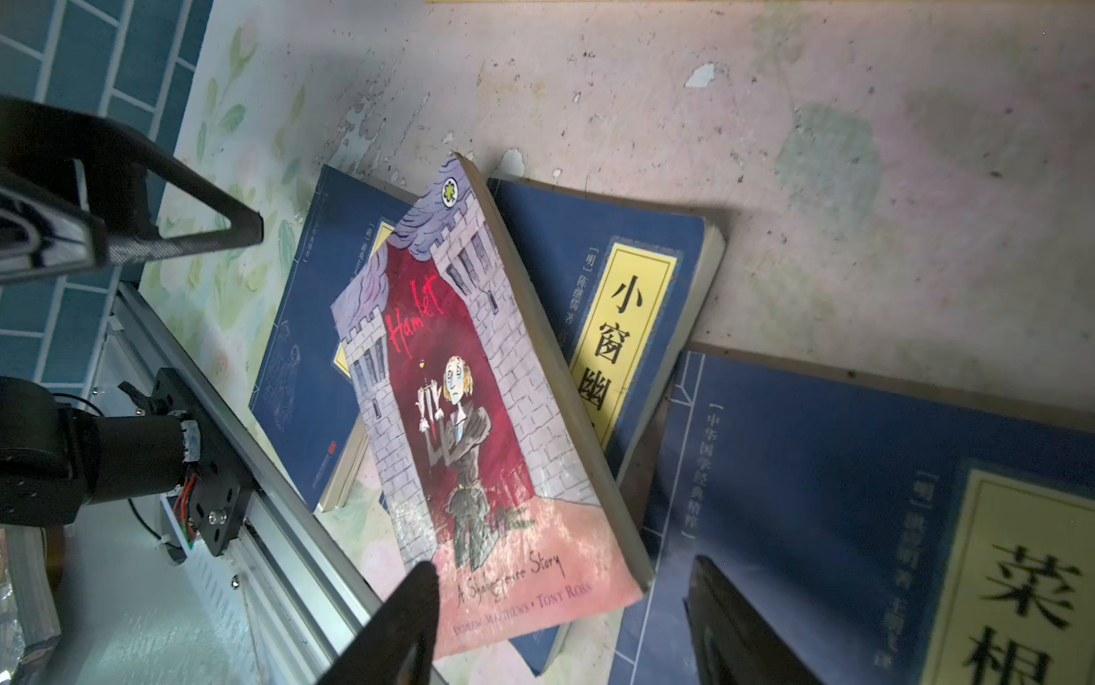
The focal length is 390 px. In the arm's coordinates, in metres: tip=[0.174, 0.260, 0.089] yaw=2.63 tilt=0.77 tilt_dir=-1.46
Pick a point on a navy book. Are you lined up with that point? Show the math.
Navy book: at (830, 504)
Going straight down, the gripper lands at: (619, 527)
Error right in the picture ≈ 0.064 m
Error up in the picture ≈ 0.010 m
Picture right, in the arm's axes = (cos(yaw), sin(yaw)) = (cos(2.63), sin(2.63)) = (-0.872, 0.490)
Picture up, in the arm's axes = (-sin(yaw), cos(yaw)) = (-0.490, -0.872)
Move = error right * picture right + error up * picture up = 0.064 * (-0.872, 0.490) + 0.010 * (-0.490, -0.872) = (-0.061, 0.023) m
Target = tip + move = (0.174, 0.260) + (-0.061, 0.023) = (0.113, 0.283) m
Length of the move = sqrt((-0.061)^2 + 0.023^2) = 0.065 m
Lined up (within 0.02 m)? 0.065 >= 0.02, so no
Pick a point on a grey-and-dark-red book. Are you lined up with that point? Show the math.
Grey-and-dark-red book: at (474, 386)
Going straight down, the gripper lands at: (619, 527)
Error right in the picture ≈ -0.069 m
Error up in the picture ≈ 0.050 m
Picture right, in the arm's axes = (cos(yaw), sin(yaw)) = (cos(2.63), sin(2.63)) = (-0.872, 0.490)
Picture up, in the arm's axes = (-sin(yaw), cos(yaw)) = (-0.490, -0.872)
Move = error right * picture right + error up * picture up = -0.069 * (-0.872, 0.490) + 0.050 * (-0.490, -0.872) = (0.036, -0.077) m
Target = tip + move = (0.174, 0.260) + (0.036, -0.077) = (0.210, 0.183) m
Length of the move = sqrt(0.036^2 + (-0.077)^2) = 0.085 m
Lined up (within 0.02 m)? 0.085 >= 0.02, so no
